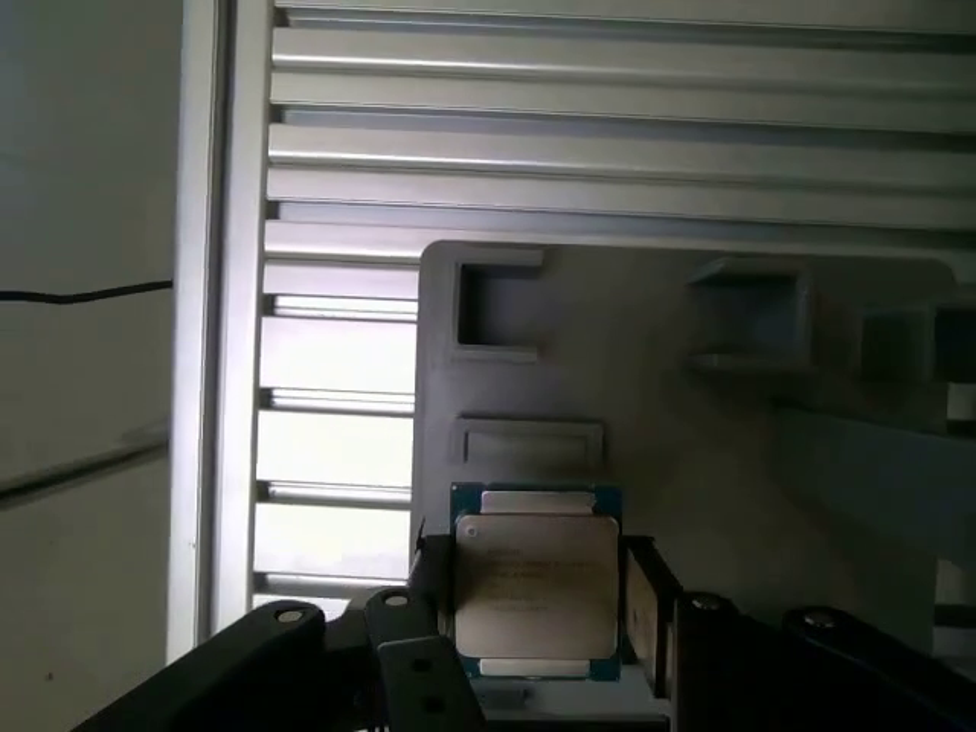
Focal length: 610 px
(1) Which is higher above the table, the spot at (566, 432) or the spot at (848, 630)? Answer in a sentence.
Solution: Of the spot at (566, 432) and the spot at (848, 630), the spot at (848, 630) is higher.
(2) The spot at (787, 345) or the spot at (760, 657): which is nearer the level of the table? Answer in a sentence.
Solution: Of the spot at (787, 345) and the spot at (760, 657), the spot at (787, 345) is lower.
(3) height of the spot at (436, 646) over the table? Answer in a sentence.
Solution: The spot at (436, 646) is 158 mm above the table.
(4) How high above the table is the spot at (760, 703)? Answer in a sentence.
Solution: Relative to the table, the height of the spot at (760, 703) is 153 mm.
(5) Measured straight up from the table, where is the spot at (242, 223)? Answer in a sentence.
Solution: The spot at (242, 223) is 0 mm above the table.
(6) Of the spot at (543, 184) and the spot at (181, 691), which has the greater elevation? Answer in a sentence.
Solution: Of the spot at (543, 184) and the spot at (181, 691), the spot at (181, 691) is higher.
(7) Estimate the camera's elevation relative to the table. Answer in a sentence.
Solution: The lens's height over the table is 252 mm.
